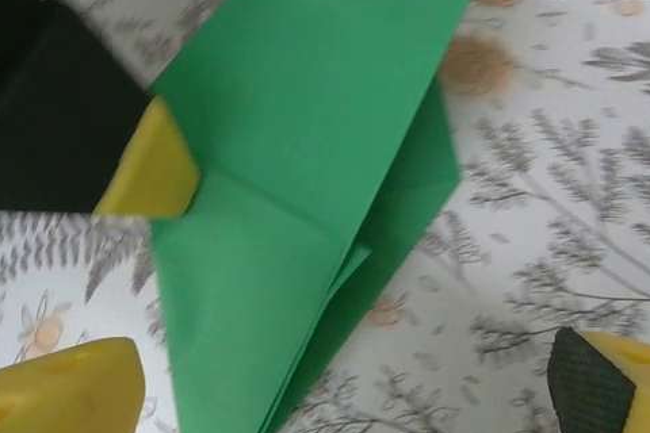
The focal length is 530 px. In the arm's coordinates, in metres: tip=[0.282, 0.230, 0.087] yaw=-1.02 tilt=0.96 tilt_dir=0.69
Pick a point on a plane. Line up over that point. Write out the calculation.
Plane: at (299, 172)
Spot straight below the gripper: (395, 394)
Gap right in the picture ≈ -0.025 m
Gap up in the picture ≈ 0.066 m
Picture right, in the arm's axes = (cos(yaw), sin(yaw)) = (cos(-1.02), sin(-1.02)) = (0.523, -0.852)
Picture up, in the arm's axes = (-sin(yaw), cos(yaw)) = (0.852, 0.523)
Move = gap right · picture right + gap up · picture up = -0.025 · (0.523, -0.852) + 0.066 · (0.852, 0.523) = (0.043, 0.056) m
New position = tip + move = (0.282, 0.230) + (0.043, 0.056) = (0.325, 0.286) m
Length of the move = √(0.043² + 0.056²) = 0.071 m
Already lined up (within 0.02 m)? 0.071 ≥ 0.02, so no
